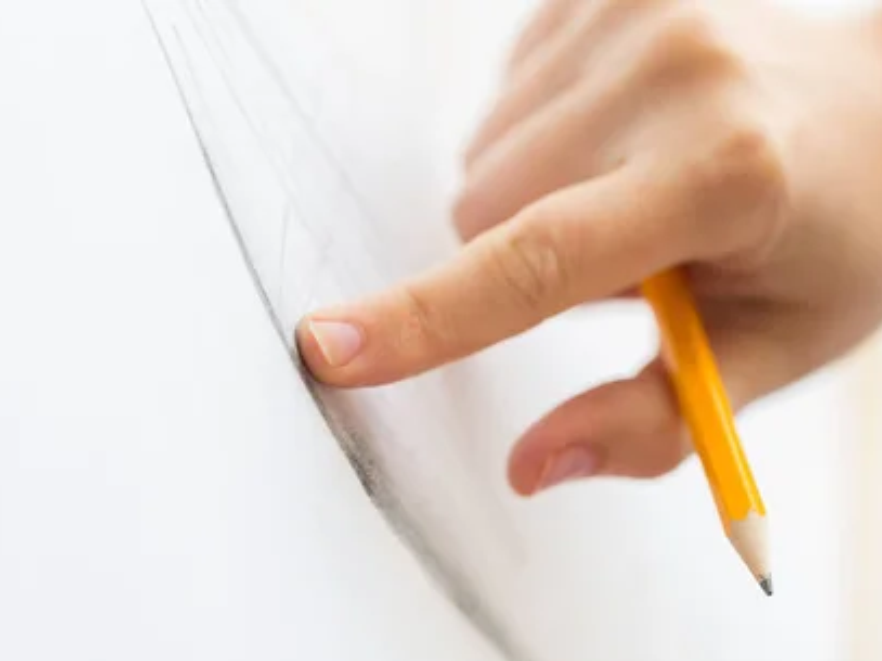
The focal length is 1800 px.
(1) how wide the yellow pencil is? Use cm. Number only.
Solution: 0.7
